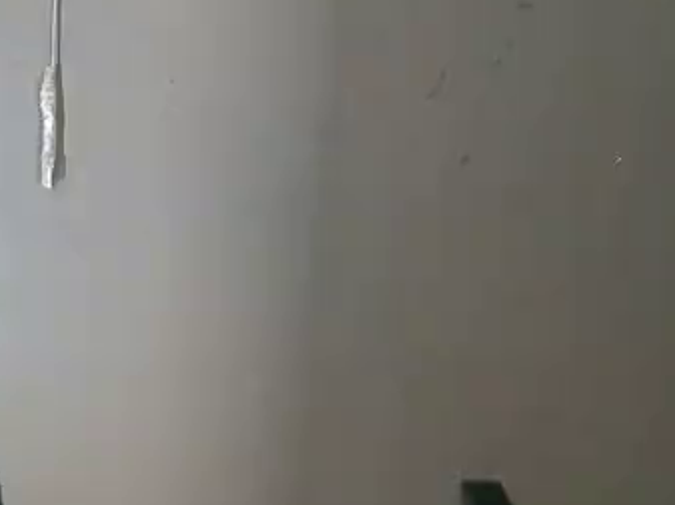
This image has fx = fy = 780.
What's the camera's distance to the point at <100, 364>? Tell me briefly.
The point at <100, 364> sits about 606 millimetres away.
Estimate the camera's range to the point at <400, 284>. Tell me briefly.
About 596 millimetres from the camera.
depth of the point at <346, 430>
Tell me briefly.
Its depth is about 622 millimetres.
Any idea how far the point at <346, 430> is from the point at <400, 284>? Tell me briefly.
About 126 millimetres, straight-line.
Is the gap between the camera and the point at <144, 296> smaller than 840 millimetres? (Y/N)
Y
